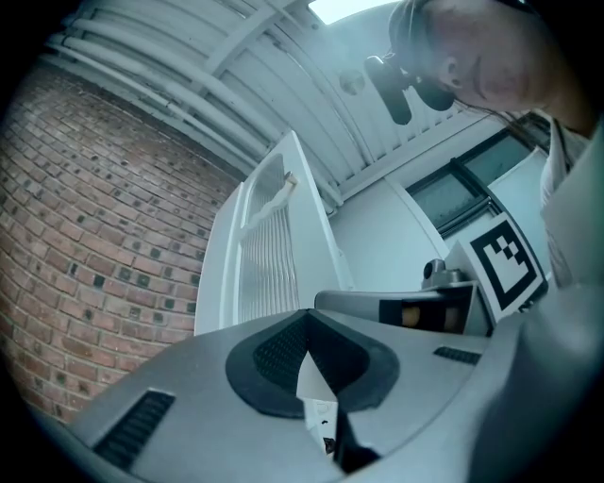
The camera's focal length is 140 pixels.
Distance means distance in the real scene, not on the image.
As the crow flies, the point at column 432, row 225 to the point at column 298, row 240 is 57.8 inches.
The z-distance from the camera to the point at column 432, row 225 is 41.0 inches.
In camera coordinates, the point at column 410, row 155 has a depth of 51.2 inches.
